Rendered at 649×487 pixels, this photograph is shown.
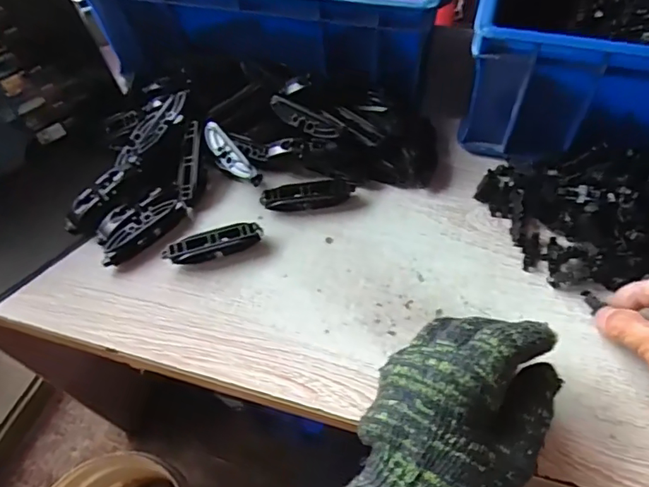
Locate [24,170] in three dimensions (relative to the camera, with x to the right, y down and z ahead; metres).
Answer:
(-0.290, -0.071, 0.487)

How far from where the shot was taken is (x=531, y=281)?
398mm

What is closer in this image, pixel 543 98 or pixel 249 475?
pixel 543 98

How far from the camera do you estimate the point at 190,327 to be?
0.402 meters

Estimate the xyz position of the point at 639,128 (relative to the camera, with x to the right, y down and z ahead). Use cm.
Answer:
(25.4, -9.3, 40.6)

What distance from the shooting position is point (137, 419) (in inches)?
43.62

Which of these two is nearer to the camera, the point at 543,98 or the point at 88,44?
the point at 543,98

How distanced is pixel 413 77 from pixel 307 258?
189mm

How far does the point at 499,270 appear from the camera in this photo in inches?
15.96

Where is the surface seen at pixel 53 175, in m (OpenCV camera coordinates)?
(-0.269, -0.068, 0.501)

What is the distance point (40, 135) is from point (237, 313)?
27.4cm

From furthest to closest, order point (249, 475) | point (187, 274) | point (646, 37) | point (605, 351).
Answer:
point (249, 475), point (646, 37), point (187, 274), point (605, 351)

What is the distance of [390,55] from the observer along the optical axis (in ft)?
1.443

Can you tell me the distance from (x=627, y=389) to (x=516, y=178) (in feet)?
0.625

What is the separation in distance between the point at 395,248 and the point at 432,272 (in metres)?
0.037

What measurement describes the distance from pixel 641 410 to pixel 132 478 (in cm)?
91.1

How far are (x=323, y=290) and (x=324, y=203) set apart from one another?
0.084 m

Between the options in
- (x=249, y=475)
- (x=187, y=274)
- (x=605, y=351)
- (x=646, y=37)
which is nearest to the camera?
(x=605, y=351)

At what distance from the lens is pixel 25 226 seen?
0.484 metres

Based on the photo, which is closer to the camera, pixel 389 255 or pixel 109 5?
pixel 389 255

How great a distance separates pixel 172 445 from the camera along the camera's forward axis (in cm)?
106.1

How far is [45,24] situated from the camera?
45.2 cm

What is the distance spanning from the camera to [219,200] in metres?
0.461
